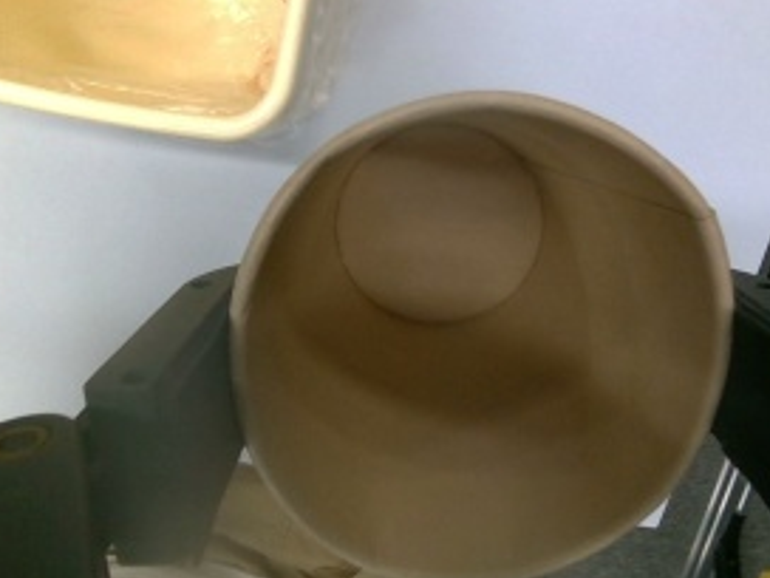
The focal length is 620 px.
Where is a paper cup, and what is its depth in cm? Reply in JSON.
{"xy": [485, 335], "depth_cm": 14.5}
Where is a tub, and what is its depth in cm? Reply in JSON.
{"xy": [86, 21], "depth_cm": 34.1}
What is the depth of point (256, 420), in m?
0.08
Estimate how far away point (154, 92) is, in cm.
34.8
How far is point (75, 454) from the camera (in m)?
0.06
